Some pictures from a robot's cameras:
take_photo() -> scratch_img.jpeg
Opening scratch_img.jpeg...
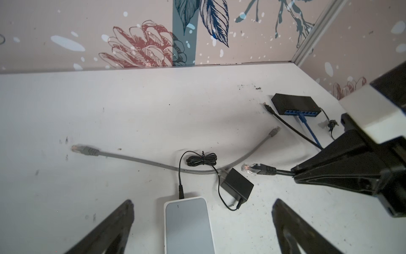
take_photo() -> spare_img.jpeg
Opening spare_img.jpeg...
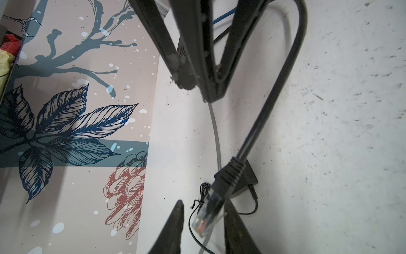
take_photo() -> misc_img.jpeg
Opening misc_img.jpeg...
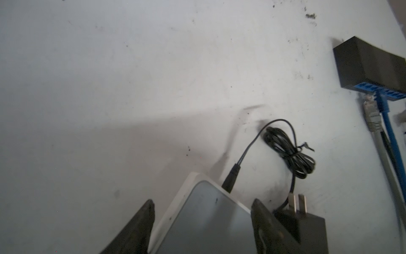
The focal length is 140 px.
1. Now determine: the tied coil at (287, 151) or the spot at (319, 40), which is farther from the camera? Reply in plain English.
It's the spot at (319, 40).
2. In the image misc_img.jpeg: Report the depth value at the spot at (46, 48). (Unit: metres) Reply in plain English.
That's 0.111 meters.
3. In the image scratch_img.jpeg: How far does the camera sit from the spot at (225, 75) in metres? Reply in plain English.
I'd say 0.523 meters.
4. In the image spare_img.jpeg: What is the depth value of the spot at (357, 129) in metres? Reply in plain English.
About 0.125 meters from the camera.
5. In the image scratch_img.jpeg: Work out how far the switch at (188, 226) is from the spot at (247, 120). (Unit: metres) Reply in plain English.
Close to 0.286 meters.
